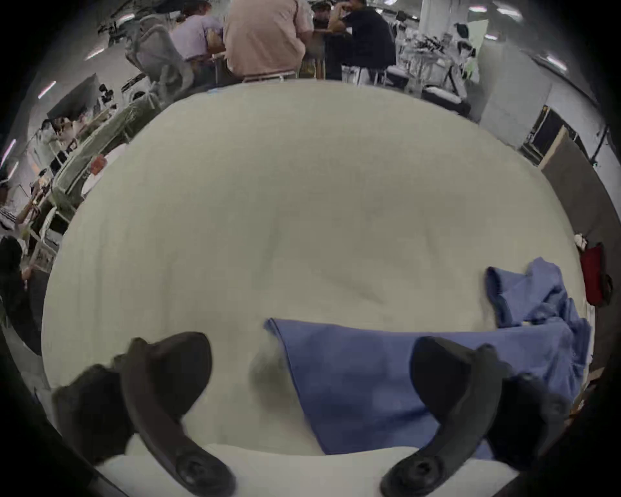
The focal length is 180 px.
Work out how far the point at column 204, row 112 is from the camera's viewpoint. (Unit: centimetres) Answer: 35.8 centimetres
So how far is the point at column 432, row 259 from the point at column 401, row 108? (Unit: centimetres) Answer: 45.3 centimetres
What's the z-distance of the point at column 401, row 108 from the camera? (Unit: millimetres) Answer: 358 millimetres
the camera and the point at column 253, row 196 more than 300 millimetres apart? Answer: No
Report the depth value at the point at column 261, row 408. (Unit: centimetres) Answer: 9.9 centimetres
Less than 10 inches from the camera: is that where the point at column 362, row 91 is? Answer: No
